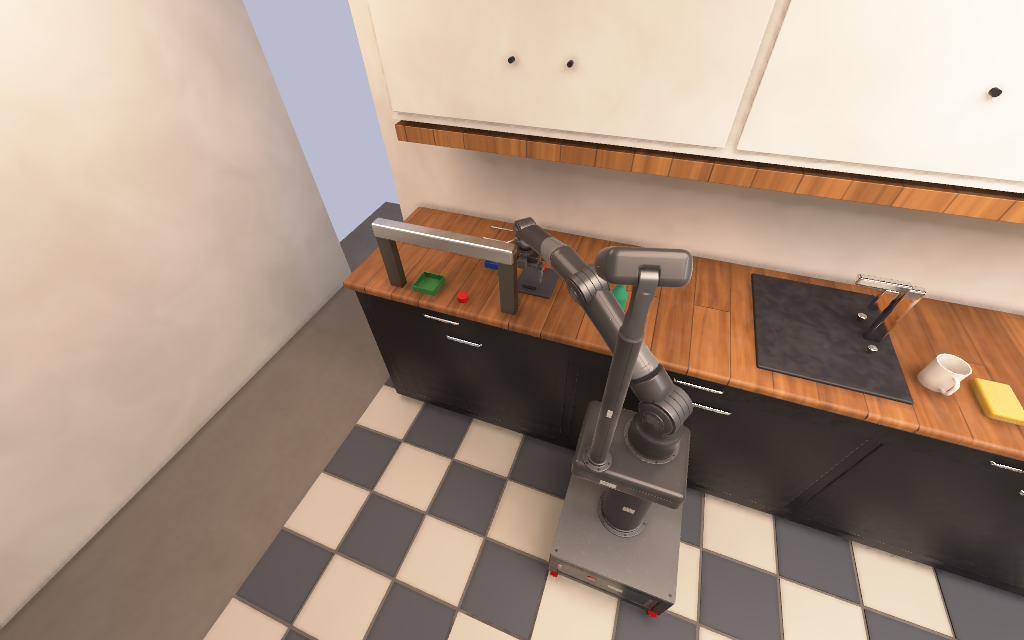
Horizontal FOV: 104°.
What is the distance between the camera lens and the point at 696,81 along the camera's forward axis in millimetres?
1082

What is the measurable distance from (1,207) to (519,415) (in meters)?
2.12

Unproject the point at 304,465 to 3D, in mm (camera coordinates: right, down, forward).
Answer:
(-1101, 772, 2136)

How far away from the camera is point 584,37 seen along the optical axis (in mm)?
1103

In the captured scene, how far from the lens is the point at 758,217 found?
1.59 metres

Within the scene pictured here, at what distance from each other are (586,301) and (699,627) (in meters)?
1.47

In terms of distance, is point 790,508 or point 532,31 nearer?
point 532,31

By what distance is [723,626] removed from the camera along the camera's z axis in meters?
1.61

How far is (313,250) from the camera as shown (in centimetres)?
278.9

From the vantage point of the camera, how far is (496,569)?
1.77 metres

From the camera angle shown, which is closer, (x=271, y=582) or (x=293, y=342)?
(x=271, y=582)

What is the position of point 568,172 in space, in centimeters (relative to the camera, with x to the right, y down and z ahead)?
(24.4, -63.6, 173.7)

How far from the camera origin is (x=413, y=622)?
5.399 ft

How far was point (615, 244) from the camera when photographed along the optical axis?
6.109 feet

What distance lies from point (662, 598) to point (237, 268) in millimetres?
2603

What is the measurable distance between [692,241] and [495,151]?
93.8cm

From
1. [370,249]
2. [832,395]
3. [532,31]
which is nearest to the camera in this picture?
[532,31]

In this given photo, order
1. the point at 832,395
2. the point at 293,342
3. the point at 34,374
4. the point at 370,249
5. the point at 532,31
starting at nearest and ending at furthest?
the point at 532,31 → the point at 832,395 → the point at 34,374 → the point at 293,342 → the point at 370,249

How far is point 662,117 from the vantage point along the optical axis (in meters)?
1.17

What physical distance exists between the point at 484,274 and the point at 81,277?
165.2cm

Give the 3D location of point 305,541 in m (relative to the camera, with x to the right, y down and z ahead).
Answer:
(-0.959, 1.028, 1.869)

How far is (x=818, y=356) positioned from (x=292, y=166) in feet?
9.32

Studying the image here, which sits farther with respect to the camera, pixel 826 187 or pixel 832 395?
pixel 832 395
